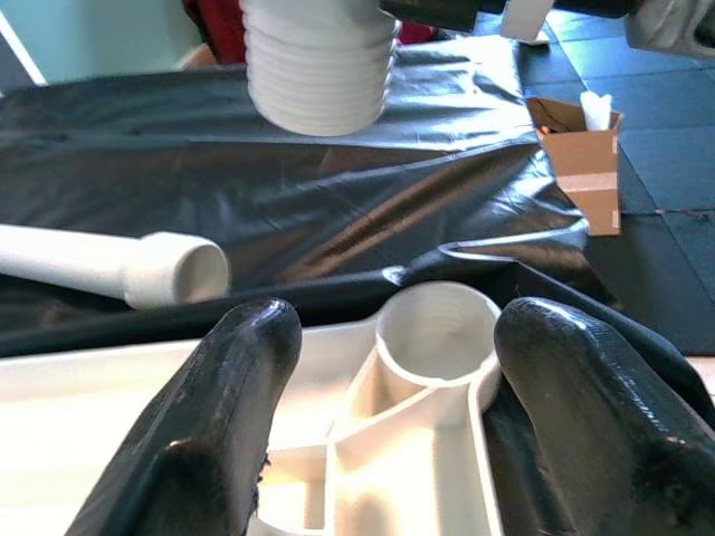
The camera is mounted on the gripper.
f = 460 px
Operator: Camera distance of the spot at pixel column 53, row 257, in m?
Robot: The spot at pixel column 53, row 257 sits about 0.232 m away.
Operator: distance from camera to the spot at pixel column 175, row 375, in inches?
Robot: Roughly 2.8 in.
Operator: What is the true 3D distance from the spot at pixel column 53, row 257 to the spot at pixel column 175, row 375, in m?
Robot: My estimate is 0.208 m.
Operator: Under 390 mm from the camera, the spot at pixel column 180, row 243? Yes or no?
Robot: Yes
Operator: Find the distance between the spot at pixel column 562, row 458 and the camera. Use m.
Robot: It's about 0.075 m away.
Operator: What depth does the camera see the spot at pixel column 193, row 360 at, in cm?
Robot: It's roughly 7.4 cm from the lens.
